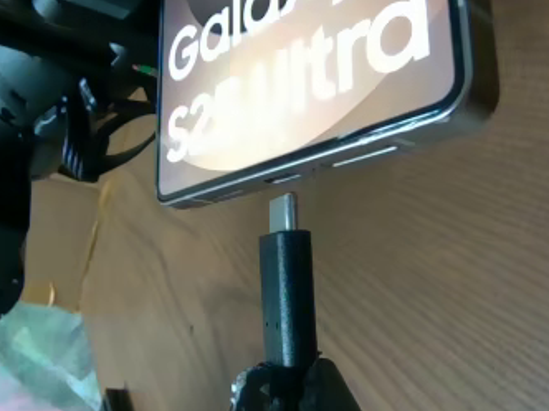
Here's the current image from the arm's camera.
Camera distance of the spot at pixel [159, 71]?
[A] 183 millimetres
[B] 263 millimetres
[C] 127 millimetres
Answer:
C
Find the depth of the spot at pixel [301, 264].
[A] 174 millimetres
[B] 26 millimetres
[C] 49 millimetres
[D] 93 millimetres
Answer:
D
Straight-line distance, the spot at pixel [486, 388] to the spot at pixel [296, 387]?
[A] 144 millimetres
[B] 95 millimetres
[C] 218 millimetres
Answer:
A
Check which of the spot at pixel [300, 55] and the spot at pixel [166, 408] is farther from the camera.
[A] the spot at pixel [166, 408]
[B] the spot at pixel [300, 55]
Answer:
A
In three-dimensional space, how far apart are the spot at pixel [300, 55] and the spot at pixel [159, 71]?
[A] 32 millimetres
[B] 76 millimetres
[C] 50 millimetres
Answer:
C
